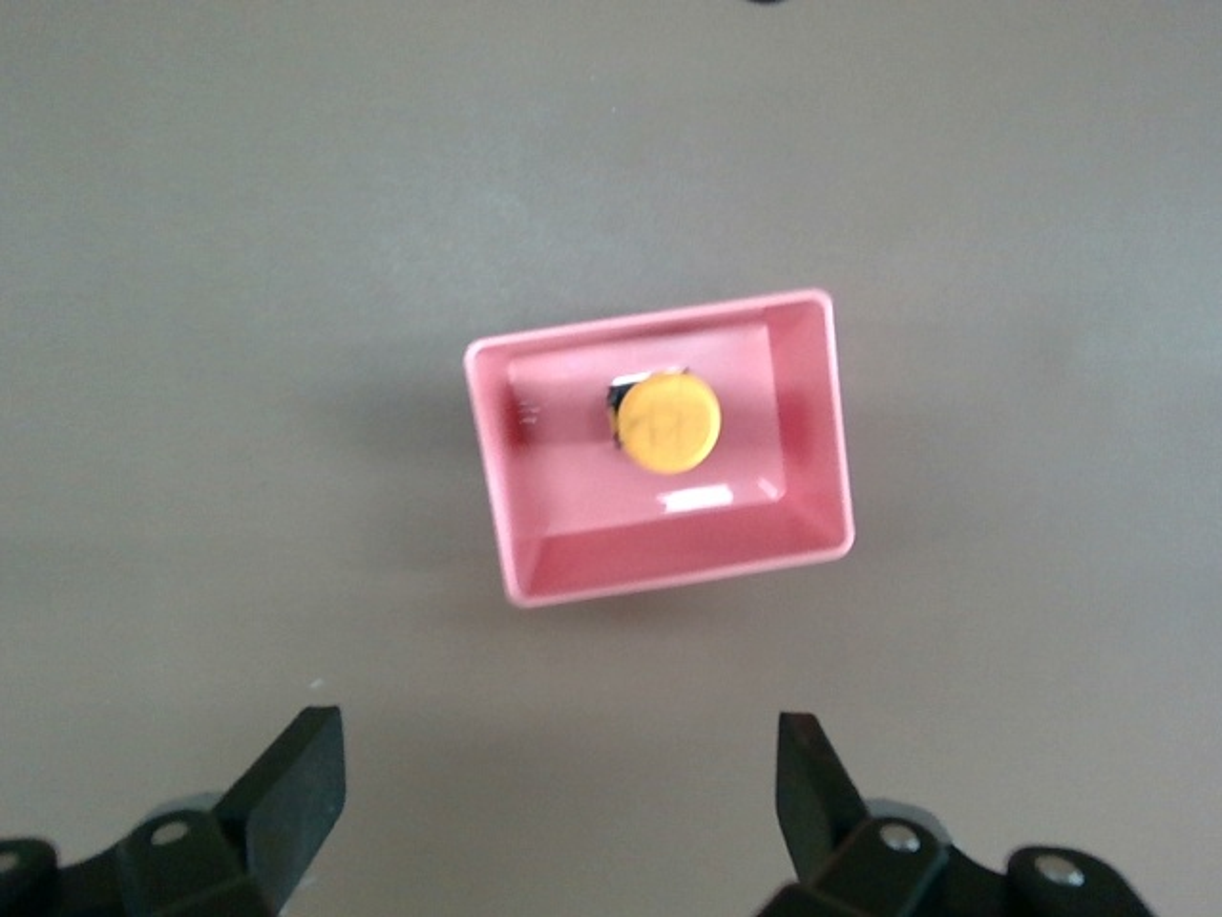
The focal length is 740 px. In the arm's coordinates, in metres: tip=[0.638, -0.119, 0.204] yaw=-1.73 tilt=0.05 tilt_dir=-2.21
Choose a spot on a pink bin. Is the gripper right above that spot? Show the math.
Pink bin: pixel (592, 524)
Where the gripper would land: (571, 524)
Error right in the image ≈ 0.011 m
Error up in the image ≈ -0.001 m
Image right, in the arm's axes = (cos(yaw), sin(yaw)) = (cos(-1.73), sin(-1.73)) = (-0.159, -0.987)
Image up, in the arm's axes = (-sin(yaw), cos(yaw)) = (0.987, -0.159)
Move = error right × image right + error up × image up = 0.011 × (-0.159, -0.987) + (-0.001) × (0.987, -0.159) = (-0.003, -0.011) m
Target = tip + move = (0.638, -0.119) + (-0.003, -0.011) = (0.635, -0.130) m
Length of the move = √((-0.003)² + (-0.011)²) = 0.011 m
Lined up (within 0.02 m)? 0.011 < 0.02, so yes
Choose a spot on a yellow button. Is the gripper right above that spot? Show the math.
Yellow button: pixel (669, 419)
Where the gripper would land: (571, 524)
Error right in the image ≈ 0.038 m
Error up in the image ≈ 0.058 m
Image right, in the arm's axes = (cos(yaw), sin(yaw)) = (cos(-1.73), sin(-1.73)) = (-0.159, -0.987)
Image up, in the arm's axes = (-sin(yaw), cos(yaw)) = (0.987, -0.159)
Move = error right × image right + error up × image up = 0.038 × (-0.159, -0.987) + 0.058 × (0.987, -0.159) = (0.051, -0.047) m
Target = tip + move = (0.638, -0.119) + (0.051, -0.047) = (0.689, -0.166) m
Length of the move = √(0.051² + (-0.047)²) = 0.069 m
Lined up (within 0.02 m)? 0.069 ≥ 0.02, so no
